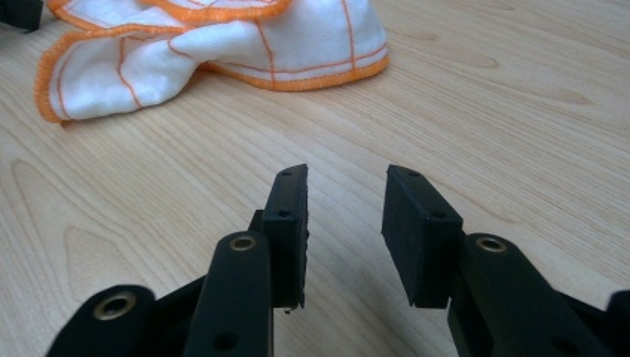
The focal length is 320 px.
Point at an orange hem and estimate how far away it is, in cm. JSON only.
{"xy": [54, 54], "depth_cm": 15.7}
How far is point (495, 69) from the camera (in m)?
0.191
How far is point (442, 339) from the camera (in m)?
0.114
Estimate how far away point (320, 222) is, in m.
0.141
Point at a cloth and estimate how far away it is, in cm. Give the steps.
Location: (290, 45)
Edge pixels: (40, 60), (387, 60)
Span in the image = 387 − 40 = 347 px
Physical span ≈ 17.7 cm
Distance = focal length × physical span ÷ span in the image = 320 × 17.7 ÷ 347 = 16.3 cm
